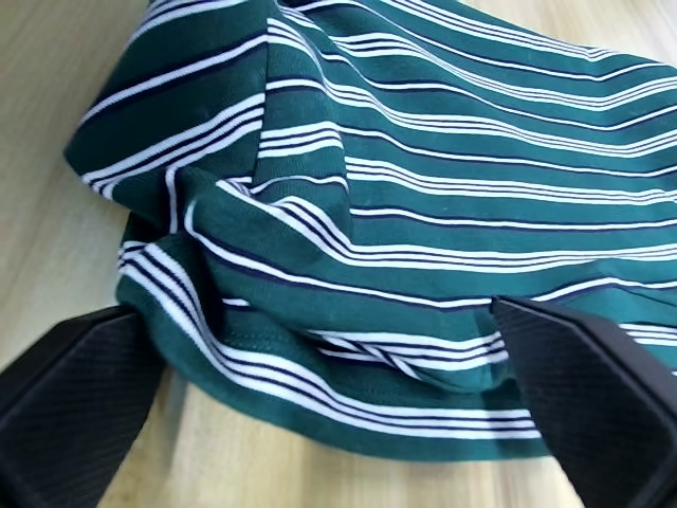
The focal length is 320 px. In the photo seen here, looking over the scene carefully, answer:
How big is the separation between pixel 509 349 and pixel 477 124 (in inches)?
4.82

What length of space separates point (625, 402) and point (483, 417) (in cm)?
6.1

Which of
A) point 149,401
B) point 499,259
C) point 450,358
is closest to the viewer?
point 149,401

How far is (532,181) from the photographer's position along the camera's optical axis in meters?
0.156

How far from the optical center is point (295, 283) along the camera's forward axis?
9.5 centimetres

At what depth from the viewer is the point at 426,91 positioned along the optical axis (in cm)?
15.9

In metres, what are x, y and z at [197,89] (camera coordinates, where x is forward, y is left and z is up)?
(0.097, 0.043, 0.056)

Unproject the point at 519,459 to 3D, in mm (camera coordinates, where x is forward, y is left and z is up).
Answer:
(109, -61, -63)

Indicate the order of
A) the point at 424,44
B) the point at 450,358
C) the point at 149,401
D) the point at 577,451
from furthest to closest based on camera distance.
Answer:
the point at 424,44, the point at 450,358, the point at 149,401, the point at 577,451

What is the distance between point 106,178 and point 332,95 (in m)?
0.091

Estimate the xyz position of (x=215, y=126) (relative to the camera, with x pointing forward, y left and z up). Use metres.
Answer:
(0.098, 0.038, 0.045)

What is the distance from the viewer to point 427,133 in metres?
0.150

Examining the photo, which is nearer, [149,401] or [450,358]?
[149,401]

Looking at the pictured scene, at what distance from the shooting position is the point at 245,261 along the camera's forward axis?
0.089 m

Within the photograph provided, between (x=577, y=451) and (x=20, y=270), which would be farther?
(x=20, y=270)

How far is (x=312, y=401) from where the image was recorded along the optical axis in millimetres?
92

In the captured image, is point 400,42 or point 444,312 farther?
point 400,42

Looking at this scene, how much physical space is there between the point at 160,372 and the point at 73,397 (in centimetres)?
3.0

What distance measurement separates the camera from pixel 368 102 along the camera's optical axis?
5.65 inches

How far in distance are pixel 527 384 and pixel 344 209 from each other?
0.073 m

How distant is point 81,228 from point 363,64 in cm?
13.7

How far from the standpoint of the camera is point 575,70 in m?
0.209

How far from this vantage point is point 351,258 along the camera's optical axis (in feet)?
0.360
